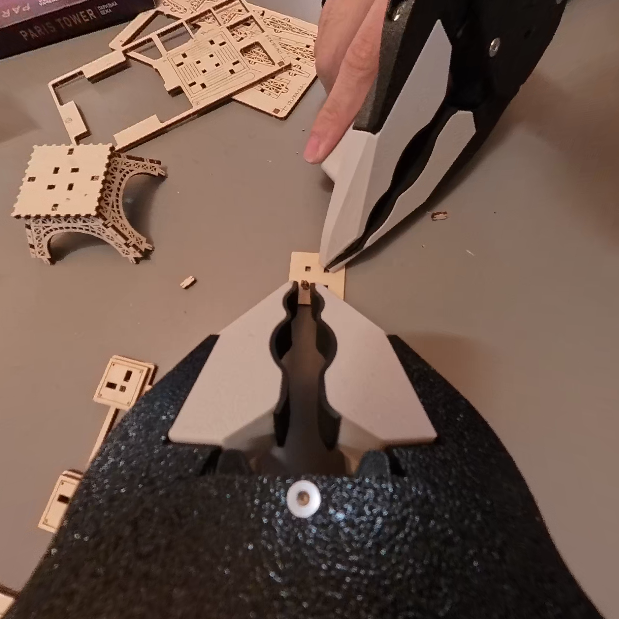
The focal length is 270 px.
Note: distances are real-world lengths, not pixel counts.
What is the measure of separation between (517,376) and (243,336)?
0.139 meters

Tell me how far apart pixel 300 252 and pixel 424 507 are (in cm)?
13.6

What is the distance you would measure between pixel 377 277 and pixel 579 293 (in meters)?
0.108

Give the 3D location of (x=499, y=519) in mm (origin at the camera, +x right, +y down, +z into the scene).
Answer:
(35, 39, 51)

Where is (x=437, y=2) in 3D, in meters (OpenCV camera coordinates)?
(0.044, -0.106, 0.096)

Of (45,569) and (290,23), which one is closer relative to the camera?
(45,569)

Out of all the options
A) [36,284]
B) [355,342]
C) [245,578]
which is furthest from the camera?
[36,284]

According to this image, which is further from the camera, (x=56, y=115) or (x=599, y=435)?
(x=56, y=115)

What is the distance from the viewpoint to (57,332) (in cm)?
15.5

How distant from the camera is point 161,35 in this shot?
21.6 centimetres

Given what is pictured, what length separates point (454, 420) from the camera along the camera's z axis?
2.71 inches

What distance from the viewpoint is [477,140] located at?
15.0cm

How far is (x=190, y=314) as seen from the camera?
0.156m

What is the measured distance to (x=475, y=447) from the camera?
6.3 cm

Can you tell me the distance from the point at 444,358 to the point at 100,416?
0.185 meters

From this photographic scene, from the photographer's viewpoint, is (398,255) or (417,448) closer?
(417,448)

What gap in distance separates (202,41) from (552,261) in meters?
0.287

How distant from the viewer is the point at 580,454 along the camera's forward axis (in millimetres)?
129

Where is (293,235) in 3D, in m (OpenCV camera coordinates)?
(-0.010, -0.046, 0.168)

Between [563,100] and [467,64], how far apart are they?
12.0cm

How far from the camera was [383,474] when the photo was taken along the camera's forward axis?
5.6 centimetres

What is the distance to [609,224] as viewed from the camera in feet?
0.526

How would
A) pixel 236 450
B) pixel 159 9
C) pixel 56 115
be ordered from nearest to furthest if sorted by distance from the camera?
pixel 236 450 < pixel 56 115 < pixel 159 9
